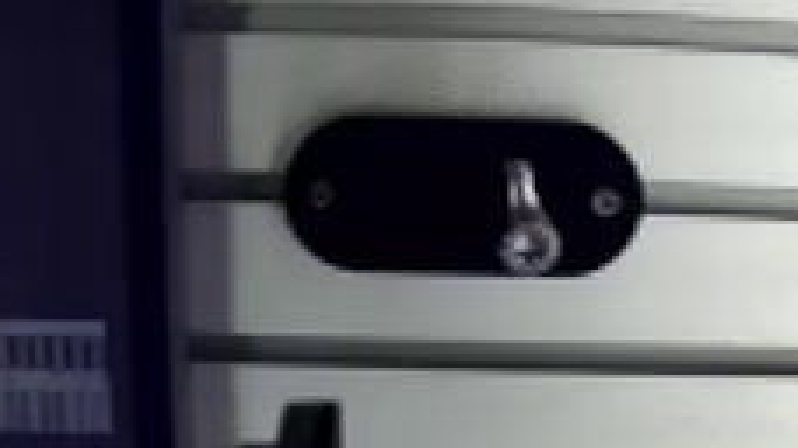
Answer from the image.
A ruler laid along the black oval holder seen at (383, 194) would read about eleven centimetres.
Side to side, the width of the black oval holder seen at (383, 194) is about five centimetres.
